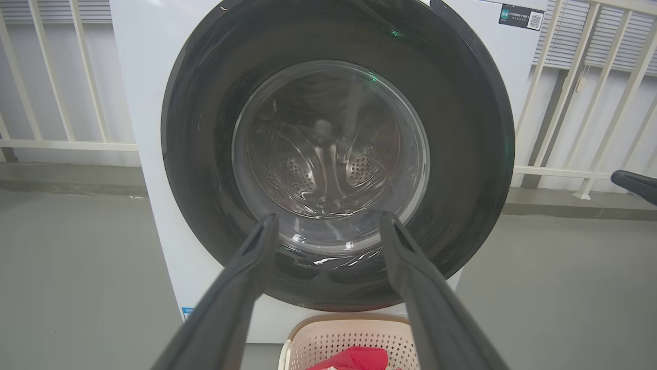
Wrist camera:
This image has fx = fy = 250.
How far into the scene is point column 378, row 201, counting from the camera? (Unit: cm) 45.5 cm.
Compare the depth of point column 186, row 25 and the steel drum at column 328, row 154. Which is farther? The steel drum at column 328, row 154.
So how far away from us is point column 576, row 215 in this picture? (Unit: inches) 52.0 in.
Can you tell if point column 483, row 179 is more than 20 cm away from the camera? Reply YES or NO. YES.
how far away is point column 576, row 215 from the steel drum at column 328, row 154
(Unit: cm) 164.3 cm.
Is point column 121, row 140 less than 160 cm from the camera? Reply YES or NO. YES.
